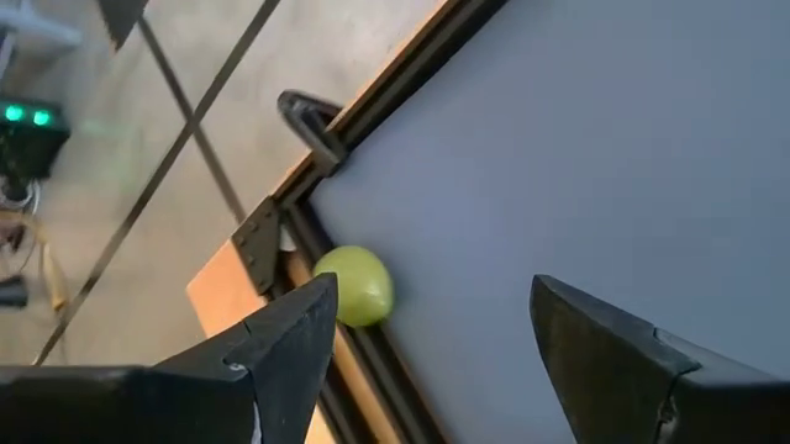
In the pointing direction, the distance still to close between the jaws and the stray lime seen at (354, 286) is 12.6 cm.
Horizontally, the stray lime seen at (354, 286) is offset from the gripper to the left.
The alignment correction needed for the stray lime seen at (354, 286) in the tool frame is 3.8 cm to the left and 6.6 cm down.
